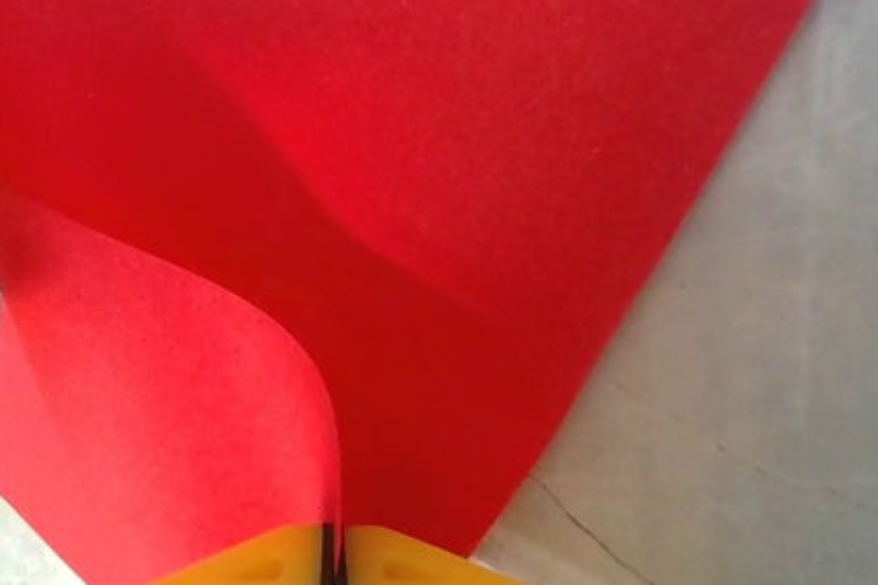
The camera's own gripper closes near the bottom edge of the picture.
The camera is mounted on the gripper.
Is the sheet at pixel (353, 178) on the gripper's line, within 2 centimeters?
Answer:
No
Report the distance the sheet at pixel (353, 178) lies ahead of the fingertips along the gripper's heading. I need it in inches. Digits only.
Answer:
0.8
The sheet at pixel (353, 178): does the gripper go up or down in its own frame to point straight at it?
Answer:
up
